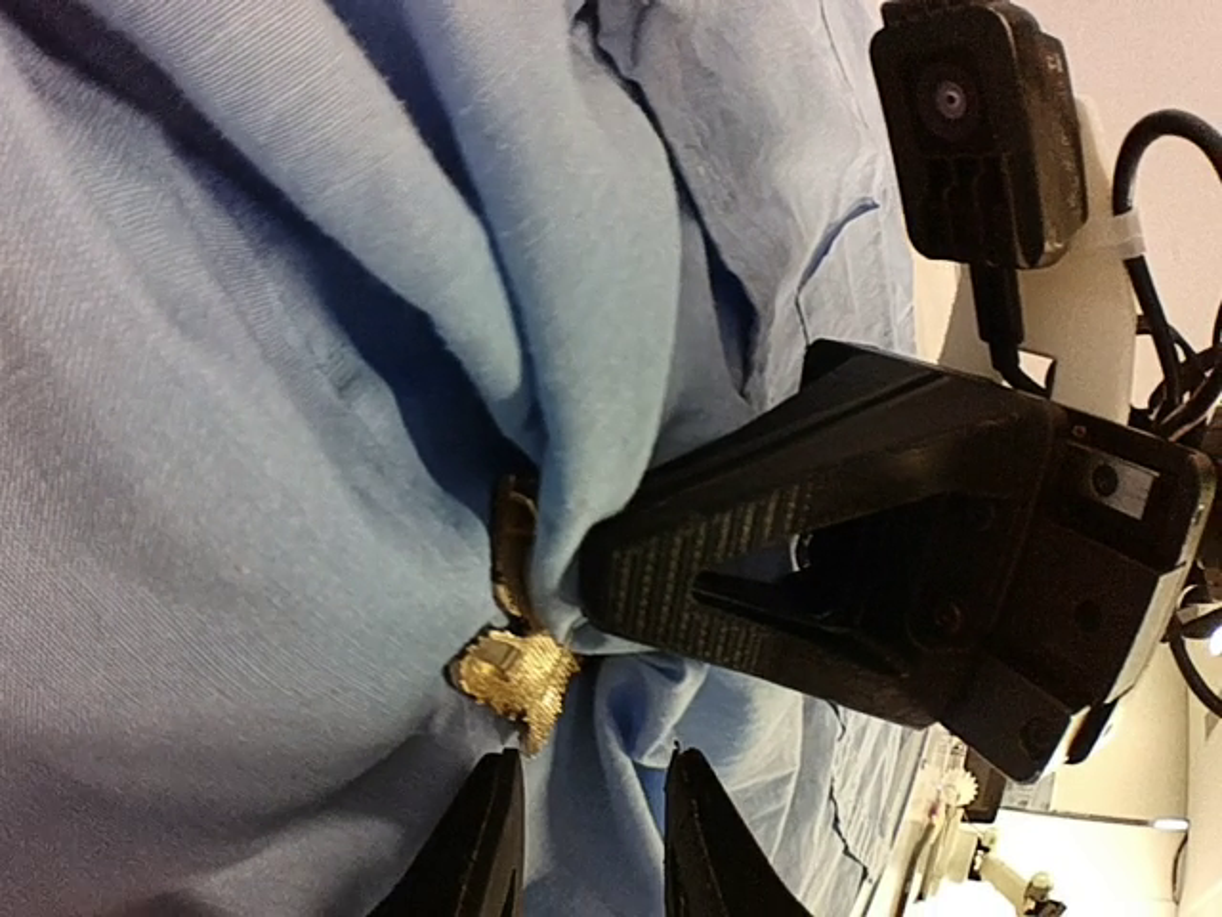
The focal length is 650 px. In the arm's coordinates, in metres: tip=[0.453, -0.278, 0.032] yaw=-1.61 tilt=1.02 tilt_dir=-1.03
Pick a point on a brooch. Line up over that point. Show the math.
Brooch: pixel (512, 677)
Going straight down, the gripper lands at: (531, 764)
Error right in the picture ≈ -0.007 m
Error up in the picture ≈ 0.018 m
Picture right, in the arm's axes = (cos(yaw), sin(yaw)) = (cos(-1.61), sin(-1.61)) = (-0.039, -0.999)
Picture up, in the arm's axes = (-sin(yaw), cos(yaw)) = (0.999, -0.039)
Move = error right × picture right + error up × picture up = -0.007 × (-0.039, -0.999) + 0.018 × (0.999, -0.039) = (0.018, 0.006) m
Goal = tip + move = (0.453, -0.278) + (0.018, 0.006) = (0.471, -0.272) m
Distance to move = √(0.018² + 0.006²) = 0.019 m
Lined up before the move (within 0.02 m)? 0.019 < 0.02, so yes
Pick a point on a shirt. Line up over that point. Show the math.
Shirt: pixel (230, 480)
Going straight down, the gripper lands at: (531, 764)
Error right in the picture ≈ -0.049 m
Error up in the picture ≈ 0.048 m
Picture right, in the arm's axes = (cos(yaw), sin(yaw)) = (cos(-1.61), sin(-1.61)) = (-0.039, -0.999)
Picture up, in the arm's axes = (-sin(yaw), cos(yaw)) = (0.999, -0.039)
Move = error right × picture right + error up × picture up = -0.049 × (-0.039, -0.999) + 0.048 × (0.999, -0.039) = (0.050, 0.047) m
Goal = tip + move = (0.453, -0.278) + (0.050, 0.047) = (0.503, -0.231) m
Distance to move = √(0.050² + 0.047²) = 0.069 m
Lined up before the move (within 0.02 m)? 0.069 ≥ 0.02, so no
